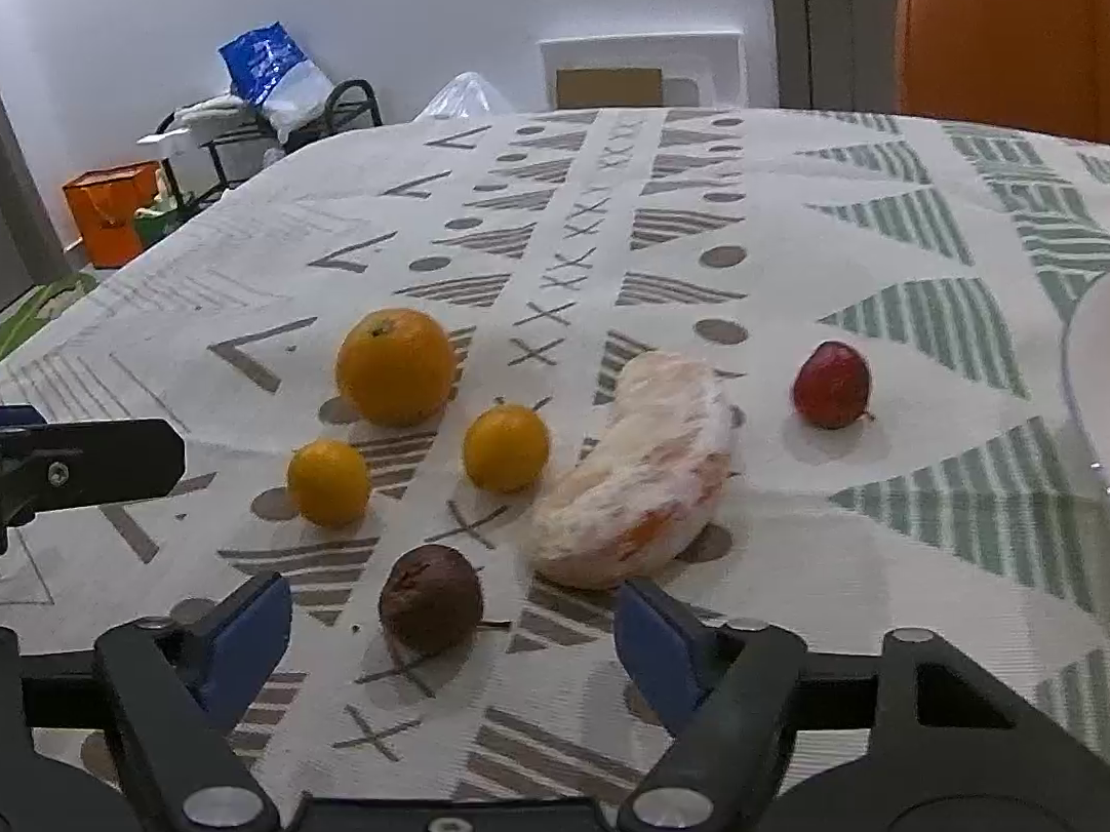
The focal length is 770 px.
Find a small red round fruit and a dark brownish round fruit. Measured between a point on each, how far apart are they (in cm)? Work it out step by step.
Small red round fruit: pixel (835, 381), depth ≈ 19.8 cm
Dark brownish round fruit: pixel (430, 603), depth ≈ 16.9 cm
Gap in the image plane ≈ 12.5 cm
Depth gap = 19.8 - 16.9 = 2.9 cm
Straight-line distance = √(gap in the image plane² + depth gap²) = √(12.5² + 2.9²) = 12.8 cm
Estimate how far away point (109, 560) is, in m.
0.225
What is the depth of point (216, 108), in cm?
185.5
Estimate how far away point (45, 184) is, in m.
2.431
